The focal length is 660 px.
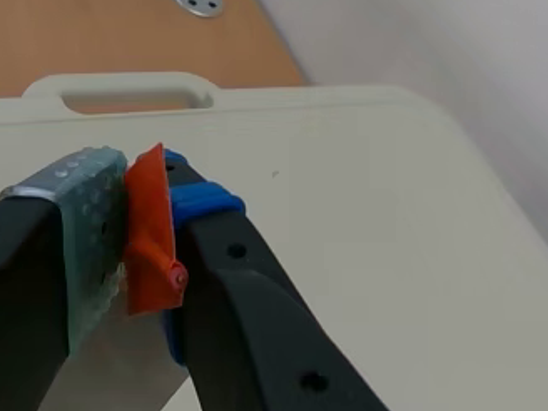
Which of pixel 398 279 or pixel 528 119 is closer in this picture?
pixel 398 279

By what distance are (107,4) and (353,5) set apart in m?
0.29

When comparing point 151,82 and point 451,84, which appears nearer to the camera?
point 151,82

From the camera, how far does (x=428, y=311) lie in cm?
40.7

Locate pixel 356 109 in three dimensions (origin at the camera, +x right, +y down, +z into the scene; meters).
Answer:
(0.059, -0.071, 0.485)

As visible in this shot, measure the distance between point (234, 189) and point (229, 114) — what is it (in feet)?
0.19

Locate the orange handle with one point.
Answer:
(151,248)

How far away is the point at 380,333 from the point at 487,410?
0.235ft

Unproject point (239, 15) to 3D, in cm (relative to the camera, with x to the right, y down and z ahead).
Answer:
(-4.6, -25.2, 85.7)

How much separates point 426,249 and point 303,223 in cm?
8.9

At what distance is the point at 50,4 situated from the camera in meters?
0.72

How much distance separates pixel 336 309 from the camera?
0.38 metres

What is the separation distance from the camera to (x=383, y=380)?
36.5 cm

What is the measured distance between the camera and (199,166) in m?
0.39

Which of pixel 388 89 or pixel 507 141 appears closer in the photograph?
pixel 388 89

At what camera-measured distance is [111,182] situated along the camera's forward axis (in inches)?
4.55

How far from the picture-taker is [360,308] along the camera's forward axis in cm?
38.5

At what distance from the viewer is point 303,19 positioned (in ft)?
2.76
